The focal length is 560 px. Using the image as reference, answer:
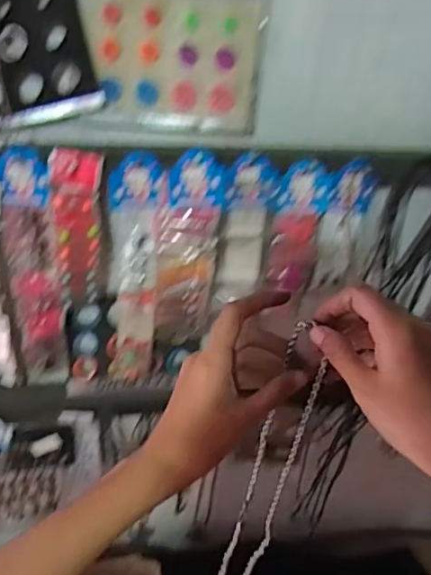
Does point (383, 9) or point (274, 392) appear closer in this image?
point (274, 392)

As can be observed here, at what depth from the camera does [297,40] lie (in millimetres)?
496

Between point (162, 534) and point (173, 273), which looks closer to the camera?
point (173, 273)

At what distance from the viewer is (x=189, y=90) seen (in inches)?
18.97

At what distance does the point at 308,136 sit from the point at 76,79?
0.213 m

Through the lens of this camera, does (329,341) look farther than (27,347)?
No

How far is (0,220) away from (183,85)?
18.7 cm

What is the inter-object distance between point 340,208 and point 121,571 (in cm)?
59.1

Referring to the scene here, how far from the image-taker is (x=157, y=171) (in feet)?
1.540

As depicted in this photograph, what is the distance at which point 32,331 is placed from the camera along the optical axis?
51.8 cm

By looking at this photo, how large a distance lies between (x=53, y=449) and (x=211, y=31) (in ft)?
1.449

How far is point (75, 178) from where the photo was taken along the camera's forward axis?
44.9 centimetres

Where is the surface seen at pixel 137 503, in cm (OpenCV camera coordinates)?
(-4.7, 13.0, 32.0)

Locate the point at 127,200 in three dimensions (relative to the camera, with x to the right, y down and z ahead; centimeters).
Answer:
(-7.5, -7.2, 47.6)

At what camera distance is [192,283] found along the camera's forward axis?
52.0 cm

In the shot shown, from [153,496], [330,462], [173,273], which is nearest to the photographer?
[153,496]

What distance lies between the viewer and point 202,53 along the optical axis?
1.555ft

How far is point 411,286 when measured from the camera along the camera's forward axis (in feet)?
1.881

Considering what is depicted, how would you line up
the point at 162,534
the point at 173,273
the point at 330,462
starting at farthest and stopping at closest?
1. the point at 162,534
2. the point at 330,462
3. the point at 173,273

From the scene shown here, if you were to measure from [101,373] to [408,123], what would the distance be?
1.282 ft

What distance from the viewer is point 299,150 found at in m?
0.486

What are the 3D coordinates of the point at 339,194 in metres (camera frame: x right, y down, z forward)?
(0.108, -0.079, 0.511)

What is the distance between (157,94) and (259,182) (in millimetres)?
111
